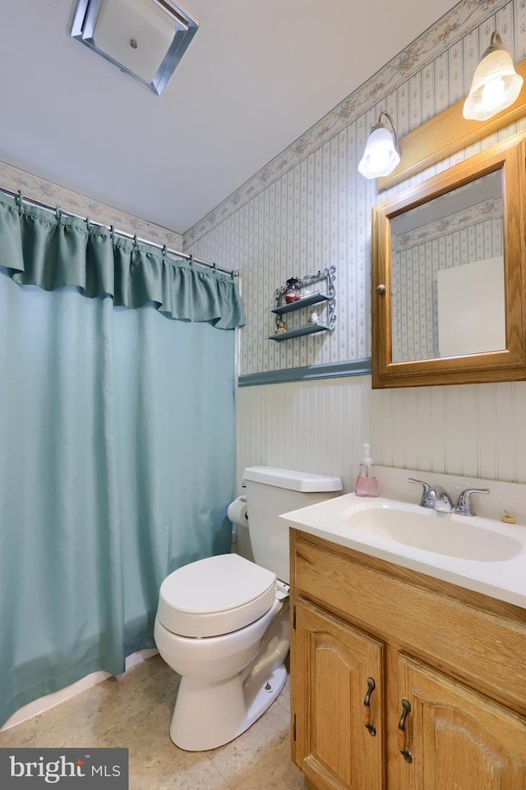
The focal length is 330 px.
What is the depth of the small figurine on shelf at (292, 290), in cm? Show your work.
Edges: (291, 277), (292, 302)
True size: about 11.3 cm
Apparent size = sqrt((292 - 291)^2 + (302 - 277)^2) = 25 px
Distance = focal length * true size / apparent size = 330 * 11.3 / 25 = 149.2 cm
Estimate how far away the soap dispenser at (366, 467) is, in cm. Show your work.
Edges: (367, 443), (367, 497)
True size: about 19.1 cm
Apparent size = 497 - 443 = 54 px
Distance = focal length * true size / apparent size = 330 * 19.1 / 54 = 116.7 cm
